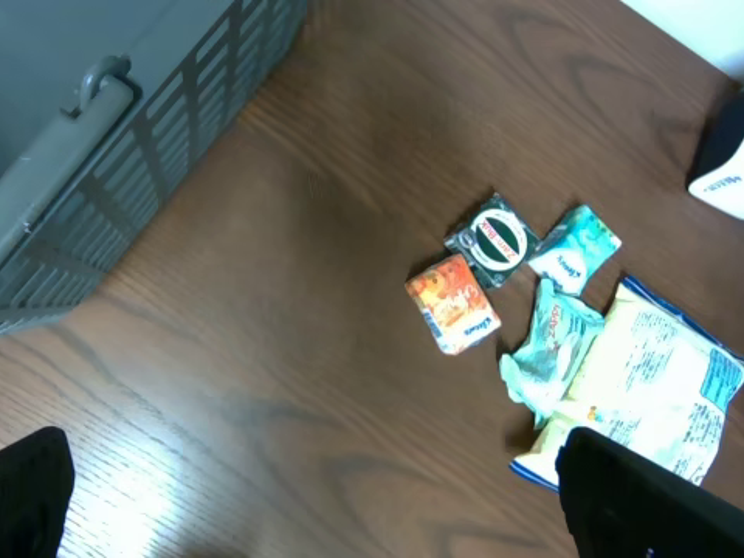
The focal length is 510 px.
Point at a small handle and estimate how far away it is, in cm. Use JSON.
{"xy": [115, 64], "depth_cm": 15.9}
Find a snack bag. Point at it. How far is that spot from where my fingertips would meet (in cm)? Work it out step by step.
Where the fingertips would meet: pixel (305, 457), depth ≈ 9.5 cm
Snack bag: pixel (543, 365), depth ≈ 43.6 cm
Ahead = object depth − fingertip depth = 43.6 − 9.5 = 34.1 cm
Right of the fingertips ≈ 20.3 cm
Down from the fingertips ≈ 4.1 cm
Total distance = √(ahead² + right² + down²) = √(34.1² + 20.3² + 4.1²) = 39.9 cm
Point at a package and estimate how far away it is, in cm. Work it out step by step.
Pixel: (447, 293)
Opposite edges: (431, 269), (475, 343)
Span in pixels = √((475 − 431)² + (343 − 269)²) = 86 px
Actual span ≈ 7.5 cm
Depth = focal length × actual span ÷ span in pixels = 510 × 7.5 ÷ 86 = 44.5 cm
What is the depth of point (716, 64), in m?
0.540
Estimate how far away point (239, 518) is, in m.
0.412
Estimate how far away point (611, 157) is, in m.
0.507
